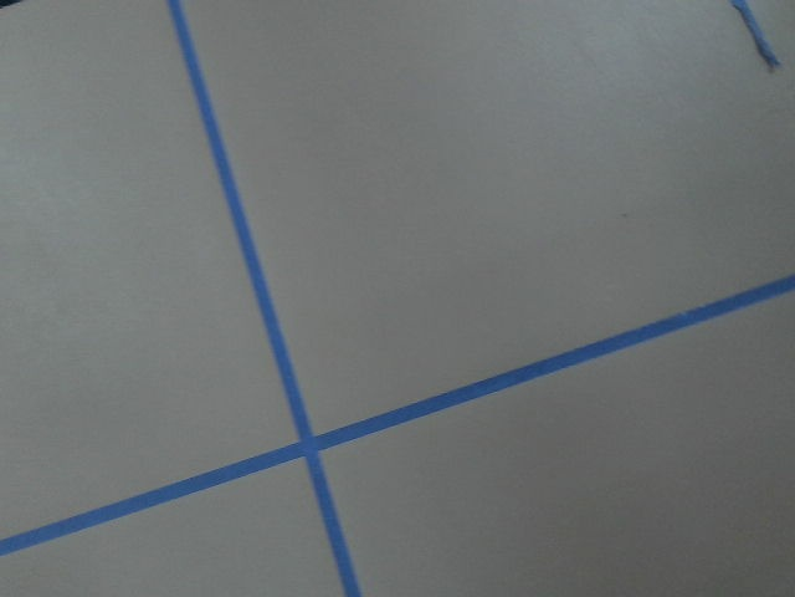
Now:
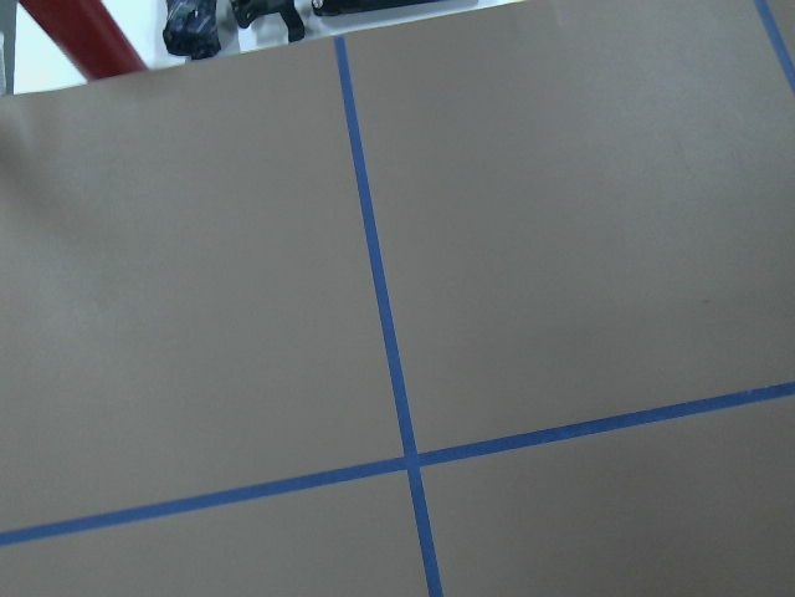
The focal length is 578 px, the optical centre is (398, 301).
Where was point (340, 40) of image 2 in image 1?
out of view
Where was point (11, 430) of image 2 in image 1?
out of view
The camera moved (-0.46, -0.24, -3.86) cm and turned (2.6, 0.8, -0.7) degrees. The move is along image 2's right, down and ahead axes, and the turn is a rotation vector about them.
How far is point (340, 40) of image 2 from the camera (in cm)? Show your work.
Same point in image 1: out of view, so can't triangulate
Depth by eye ≈ 55.4 cm
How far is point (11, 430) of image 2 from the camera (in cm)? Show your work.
Same point in image 1: out of view, so can't triangulate
Depth by eye ≈ 46.2 cm
